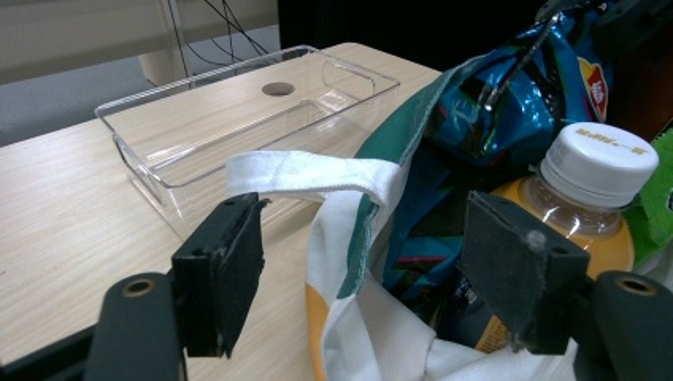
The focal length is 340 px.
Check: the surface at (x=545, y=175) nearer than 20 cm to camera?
Yep.
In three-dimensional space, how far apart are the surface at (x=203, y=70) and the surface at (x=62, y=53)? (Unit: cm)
87 cm.
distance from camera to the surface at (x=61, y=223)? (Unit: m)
0.30 m.
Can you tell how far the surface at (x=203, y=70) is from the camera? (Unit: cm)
209 cm.
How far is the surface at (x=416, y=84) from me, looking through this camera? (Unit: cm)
54 cm.
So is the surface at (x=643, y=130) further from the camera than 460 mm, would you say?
Nope.
